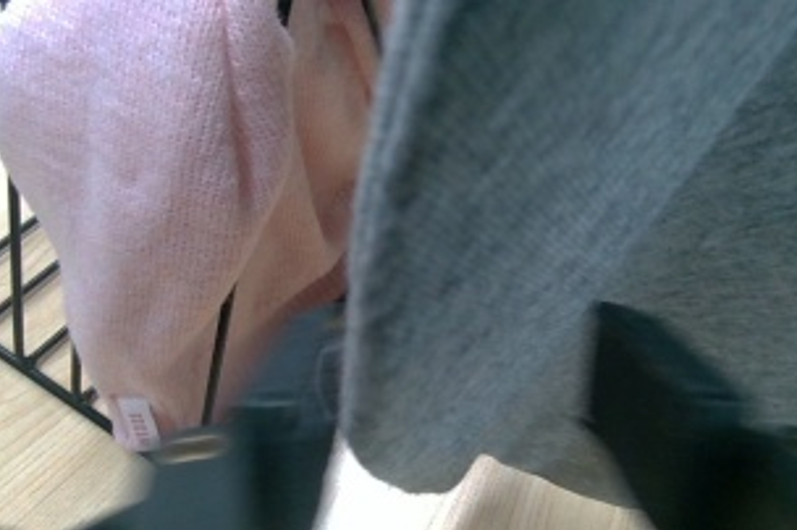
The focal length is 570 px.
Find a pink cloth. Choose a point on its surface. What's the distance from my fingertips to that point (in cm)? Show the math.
Where the fingertips would meet: pixel (455, 352), depth ≈ 11.4 cm
Pink cloth: pixel (158, 148), depth ≈ 12.2 cm
Forward = object depth - fingertip depth = 12.2 - 11.4 = 0.8 cm
Right of the fingertips ≈ -6.3 cm
Down from the fingertips ≈ -4.3 cm
Straight-line distance = sqrt(forward^2 + right^2 + down^2) = sqrt(0.8^2 + (-6.3)^2 + (-4.3)^2) = 7.7 cm
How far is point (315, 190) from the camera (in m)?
0.214
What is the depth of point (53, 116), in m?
0.129
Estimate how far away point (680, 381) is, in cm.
7.2
